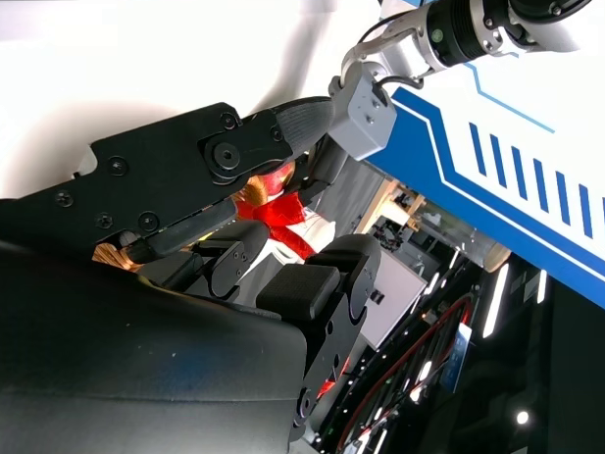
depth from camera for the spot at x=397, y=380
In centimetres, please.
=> Close to 557.8 centimetres.
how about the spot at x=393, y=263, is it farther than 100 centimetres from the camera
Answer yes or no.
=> Yes.
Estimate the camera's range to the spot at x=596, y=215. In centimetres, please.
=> The camera is 102.4 centimetres from the spot at x=596, y=215.
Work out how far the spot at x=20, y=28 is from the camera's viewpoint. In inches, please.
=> 7.4 inches, roughly.
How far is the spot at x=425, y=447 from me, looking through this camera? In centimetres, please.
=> Its depth is about 439.2 centimetres.
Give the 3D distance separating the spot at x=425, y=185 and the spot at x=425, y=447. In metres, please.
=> Around 4.231 metres, point to point.
